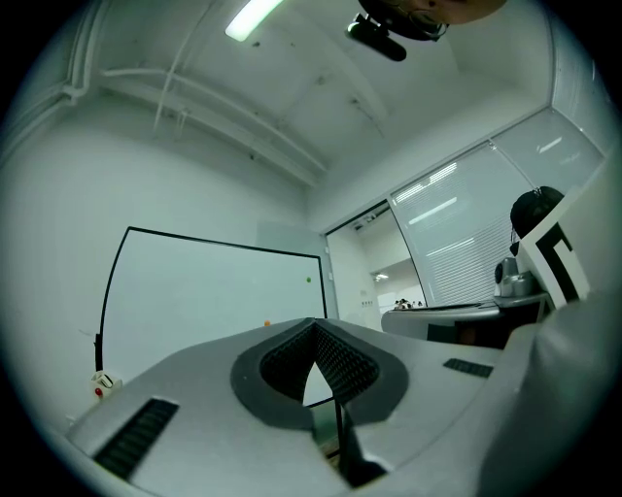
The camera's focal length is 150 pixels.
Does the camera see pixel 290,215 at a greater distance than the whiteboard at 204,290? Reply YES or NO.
YES
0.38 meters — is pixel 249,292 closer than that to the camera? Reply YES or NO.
NO
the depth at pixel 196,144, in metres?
Its depth is about 1.300 meters.
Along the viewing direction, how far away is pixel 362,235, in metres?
Looks like 3.736 meters.
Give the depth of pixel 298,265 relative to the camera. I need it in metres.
The camera is 0.918 meters from pixel 298,265.
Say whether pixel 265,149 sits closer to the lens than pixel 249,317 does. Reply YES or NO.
NO
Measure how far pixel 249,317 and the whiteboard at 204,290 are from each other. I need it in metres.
Estimated: 0.252 meters.
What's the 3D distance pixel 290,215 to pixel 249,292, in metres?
Somewhere around 1.520 meters.
